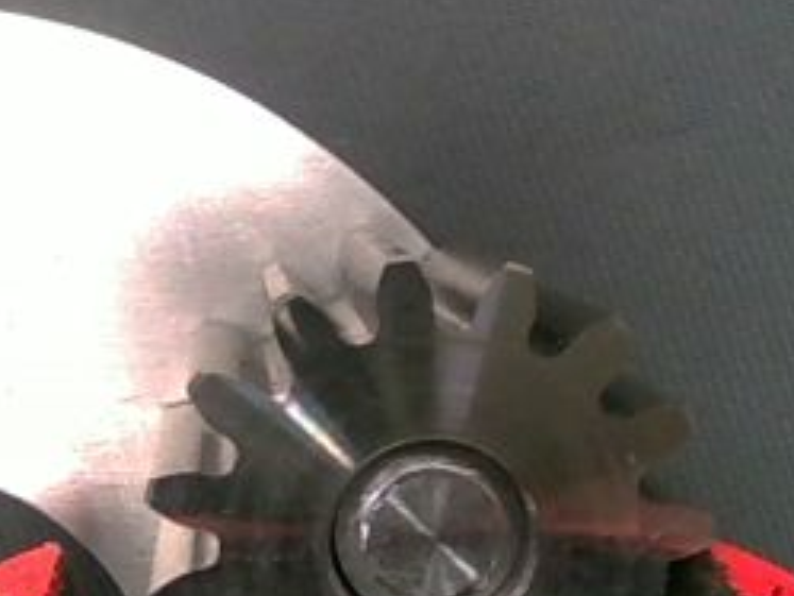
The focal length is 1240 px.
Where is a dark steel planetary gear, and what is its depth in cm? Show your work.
Pixel: (432, 521)
Endpoints: (216, 536), (703, 521)
Apparent size = sqrt((703 - 216)^2 + (536 - 521)^2) = 487 px
True size ≈ 3.6 cm
Depth = focal length * true size / apparent size = 1240 * 3.6 / 487 = 9.2 cm
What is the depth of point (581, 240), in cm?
11.9
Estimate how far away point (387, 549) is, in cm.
8.6
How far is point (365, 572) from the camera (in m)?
0.086
